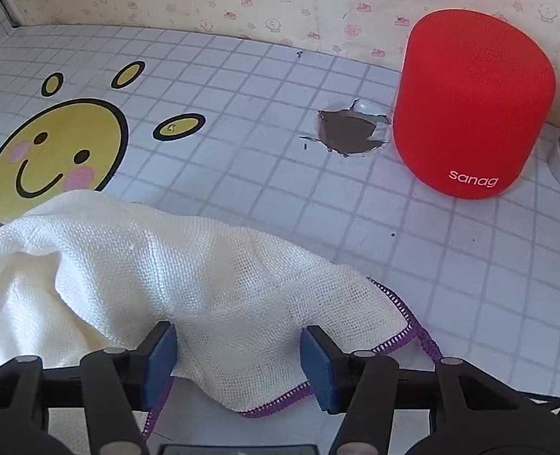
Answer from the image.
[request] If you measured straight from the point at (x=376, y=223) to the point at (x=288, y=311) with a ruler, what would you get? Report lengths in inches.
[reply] 3.3
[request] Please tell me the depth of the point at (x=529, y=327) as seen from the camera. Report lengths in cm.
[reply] 16.5
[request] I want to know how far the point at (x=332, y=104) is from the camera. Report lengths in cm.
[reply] 24.5
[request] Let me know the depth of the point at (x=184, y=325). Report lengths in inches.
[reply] 5.6
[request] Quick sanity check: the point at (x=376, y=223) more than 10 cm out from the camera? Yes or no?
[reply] Yes
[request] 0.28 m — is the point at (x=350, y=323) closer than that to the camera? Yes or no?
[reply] Yes
